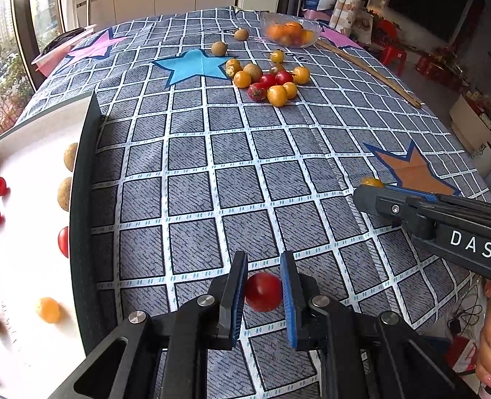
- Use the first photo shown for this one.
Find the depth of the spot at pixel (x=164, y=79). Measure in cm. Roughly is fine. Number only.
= 26
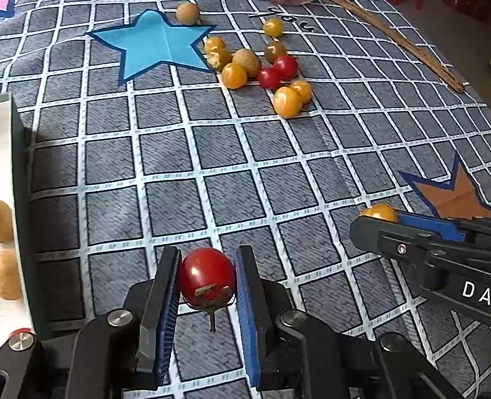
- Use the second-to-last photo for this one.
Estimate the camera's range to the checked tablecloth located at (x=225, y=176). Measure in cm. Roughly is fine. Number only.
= 18
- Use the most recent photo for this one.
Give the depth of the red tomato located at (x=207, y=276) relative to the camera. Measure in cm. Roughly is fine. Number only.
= 11
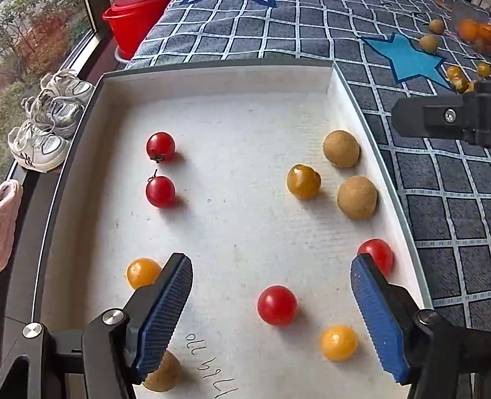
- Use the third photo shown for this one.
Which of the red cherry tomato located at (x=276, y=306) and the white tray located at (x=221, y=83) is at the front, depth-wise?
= red cherry tomato
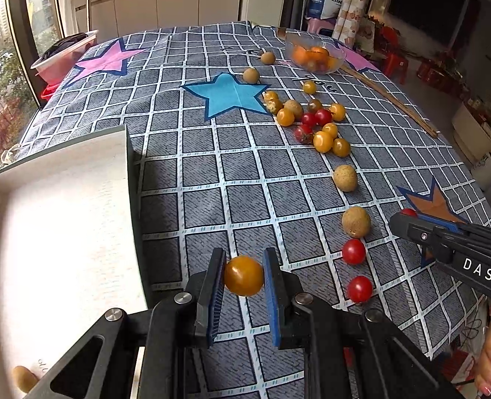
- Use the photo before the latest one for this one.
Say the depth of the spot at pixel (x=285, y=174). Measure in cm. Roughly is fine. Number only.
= 20
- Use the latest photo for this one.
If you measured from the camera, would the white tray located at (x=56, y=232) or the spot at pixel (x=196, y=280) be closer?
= spot at pixel (x=196, y=280)
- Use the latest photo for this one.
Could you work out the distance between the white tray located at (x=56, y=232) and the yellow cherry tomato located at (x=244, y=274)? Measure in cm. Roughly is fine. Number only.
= 18
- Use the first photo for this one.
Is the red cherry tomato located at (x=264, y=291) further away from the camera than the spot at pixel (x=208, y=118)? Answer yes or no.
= no
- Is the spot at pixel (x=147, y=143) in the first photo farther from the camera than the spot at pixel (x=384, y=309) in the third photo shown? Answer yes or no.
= yes
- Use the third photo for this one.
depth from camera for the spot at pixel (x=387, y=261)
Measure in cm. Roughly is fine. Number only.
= 15
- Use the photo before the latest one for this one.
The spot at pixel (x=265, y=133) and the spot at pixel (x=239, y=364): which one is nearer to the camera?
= spot at pixel (x=239, y=364)
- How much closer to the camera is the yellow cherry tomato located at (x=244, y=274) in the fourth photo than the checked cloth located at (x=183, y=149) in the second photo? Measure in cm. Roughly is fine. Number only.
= 12
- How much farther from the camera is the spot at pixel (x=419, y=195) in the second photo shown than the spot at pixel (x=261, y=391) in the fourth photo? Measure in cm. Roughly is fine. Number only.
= 13
